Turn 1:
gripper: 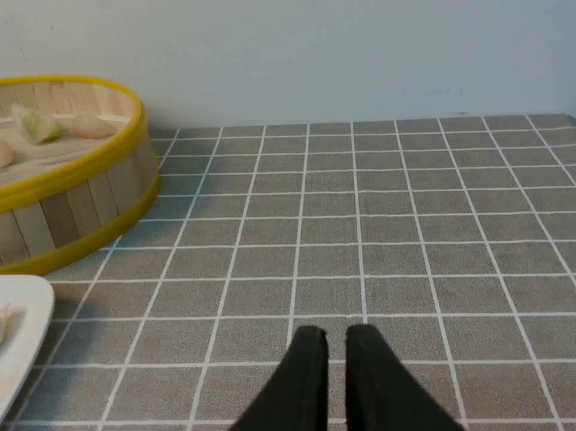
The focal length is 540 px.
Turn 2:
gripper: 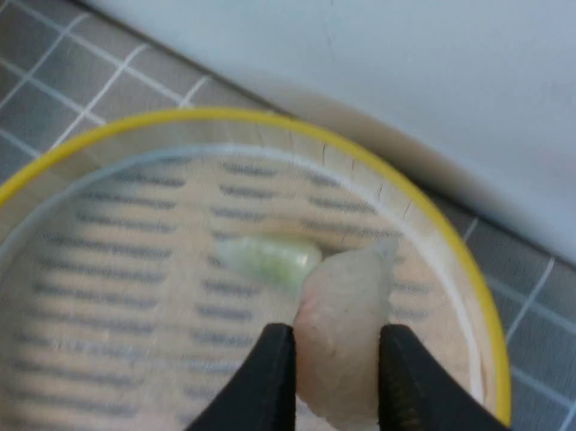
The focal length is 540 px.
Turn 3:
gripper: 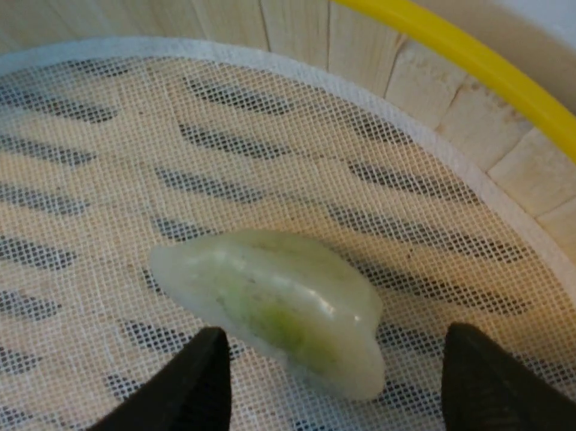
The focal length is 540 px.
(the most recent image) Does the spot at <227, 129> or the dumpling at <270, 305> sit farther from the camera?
spot at <227, 129>
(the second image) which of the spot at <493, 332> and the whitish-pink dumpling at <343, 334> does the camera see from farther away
spot at <493, 332>
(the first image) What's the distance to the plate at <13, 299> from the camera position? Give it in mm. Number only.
347
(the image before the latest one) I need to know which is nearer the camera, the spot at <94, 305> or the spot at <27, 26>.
spot at <94, 305>
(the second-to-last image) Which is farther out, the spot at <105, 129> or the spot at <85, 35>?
spot at <85, 35>
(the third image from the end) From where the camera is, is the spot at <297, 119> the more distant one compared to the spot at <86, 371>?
Yes
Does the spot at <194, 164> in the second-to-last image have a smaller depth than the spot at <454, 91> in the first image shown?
Yes
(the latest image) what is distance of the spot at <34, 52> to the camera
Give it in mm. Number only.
152
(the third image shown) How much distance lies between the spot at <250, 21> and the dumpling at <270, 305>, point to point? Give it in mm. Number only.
74
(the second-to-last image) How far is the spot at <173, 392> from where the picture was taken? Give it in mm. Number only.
267
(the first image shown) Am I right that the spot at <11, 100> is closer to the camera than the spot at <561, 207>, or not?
No
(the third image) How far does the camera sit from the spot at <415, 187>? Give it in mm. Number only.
146
